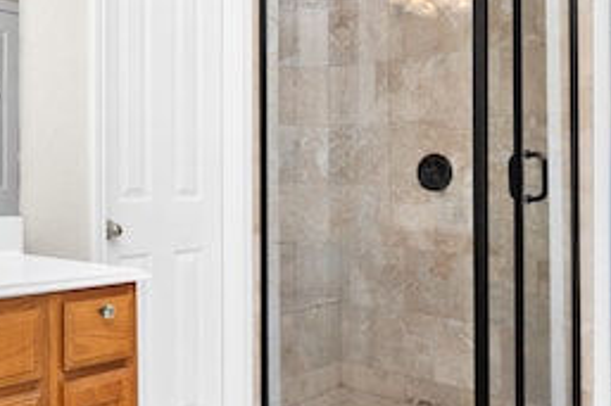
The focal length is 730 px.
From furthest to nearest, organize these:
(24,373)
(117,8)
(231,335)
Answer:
(231,335) → (117,8) → (24,373)

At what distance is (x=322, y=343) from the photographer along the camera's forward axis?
10.0 feet

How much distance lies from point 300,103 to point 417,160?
0.51 meters

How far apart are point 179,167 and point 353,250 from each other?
90cm

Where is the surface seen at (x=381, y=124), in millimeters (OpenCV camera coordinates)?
(296, -322, 2995)

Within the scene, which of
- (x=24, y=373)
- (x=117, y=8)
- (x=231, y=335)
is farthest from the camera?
(x=231, y=335)

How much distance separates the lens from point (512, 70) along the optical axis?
2.40 meters

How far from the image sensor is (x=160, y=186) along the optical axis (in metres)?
2.48

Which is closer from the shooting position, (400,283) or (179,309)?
(179,309)

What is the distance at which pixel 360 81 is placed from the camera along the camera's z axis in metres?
3.00

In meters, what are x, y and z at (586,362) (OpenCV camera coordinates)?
(1.07, 0.62, 2.99)

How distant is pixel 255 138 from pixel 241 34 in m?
0.39

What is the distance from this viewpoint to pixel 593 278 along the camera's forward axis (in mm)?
2948

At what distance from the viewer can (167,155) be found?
2.50 m

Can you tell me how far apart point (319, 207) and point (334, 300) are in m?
0.41

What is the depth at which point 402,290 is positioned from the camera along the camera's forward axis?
3.06m

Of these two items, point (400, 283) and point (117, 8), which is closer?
point (117, 8)

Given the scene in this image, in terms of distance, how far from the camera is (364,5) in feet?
9.71

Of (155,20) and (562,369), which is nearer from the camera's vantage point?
(155,20)

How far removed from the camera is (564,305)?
2.89m

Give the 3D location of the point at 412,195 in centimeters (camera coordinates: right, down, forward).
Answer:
(41, -3, 291)

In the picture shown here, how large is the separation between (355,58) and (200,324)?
1.24 meters

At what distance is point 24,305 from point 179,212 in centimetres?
121
